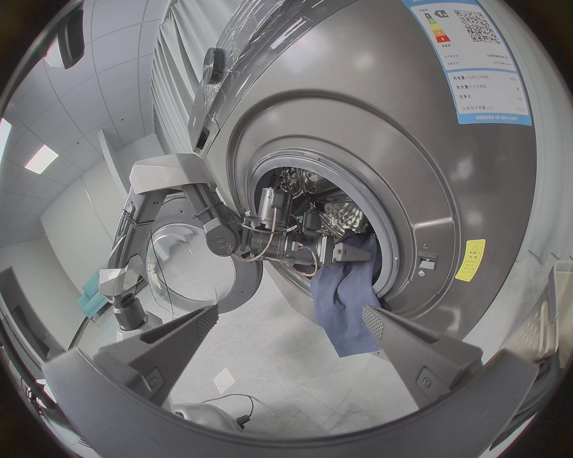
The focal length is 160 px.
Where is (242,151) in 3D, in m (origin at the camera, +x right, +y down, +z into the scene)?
(-0.084, -0.144, 0.264)

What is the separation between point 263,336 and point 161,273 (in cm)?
50.4

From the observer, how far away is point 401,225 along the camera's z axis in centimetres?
14.4

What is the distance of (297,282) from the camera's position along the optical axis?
1.462 ft

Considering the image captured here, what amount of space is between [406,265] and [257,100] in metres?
0.28

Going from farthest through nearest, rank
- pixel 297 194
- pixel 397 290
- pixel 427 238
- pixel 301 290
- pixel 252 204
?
pixel 297 194, pixel 301 290, pixel 252 204, pixel 397 290, pixel 427 238

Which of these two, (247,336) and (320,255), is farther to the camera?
(247,336)

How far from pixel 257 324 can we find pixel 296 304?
0.888 feet

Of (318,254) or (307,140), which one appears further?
(318,254)

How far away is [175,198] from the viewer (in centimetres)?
34.7

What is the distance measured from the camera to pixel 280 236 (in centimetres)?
25.2

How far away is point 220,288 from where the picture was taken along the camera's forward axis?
18.99 inches

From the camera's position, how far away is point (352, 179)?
151 mm

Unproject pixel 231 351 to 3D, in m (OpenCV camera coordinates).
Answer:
(-0.261, 0.580, 0.587)

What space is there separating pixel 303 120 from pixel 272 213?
0.14 meters

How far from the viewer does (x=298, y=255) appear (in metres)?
0.25

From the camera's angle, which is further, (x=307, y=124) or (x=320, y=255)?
(x=320, y=255)

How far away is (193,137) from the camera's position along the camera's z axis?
0.34 meters

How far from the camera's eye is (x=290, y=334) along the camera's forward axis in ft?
1.93

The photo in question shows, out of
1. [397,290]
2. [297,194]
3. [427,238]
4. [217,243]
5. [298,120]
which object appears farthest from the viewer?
[297,194]

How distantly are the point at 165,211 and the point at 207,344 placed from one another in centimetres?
74.3

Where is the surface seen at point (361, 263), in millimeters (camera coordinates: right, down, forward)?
(130, 61, 253)

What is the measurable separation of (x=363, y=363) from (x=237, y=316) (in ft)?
2.20
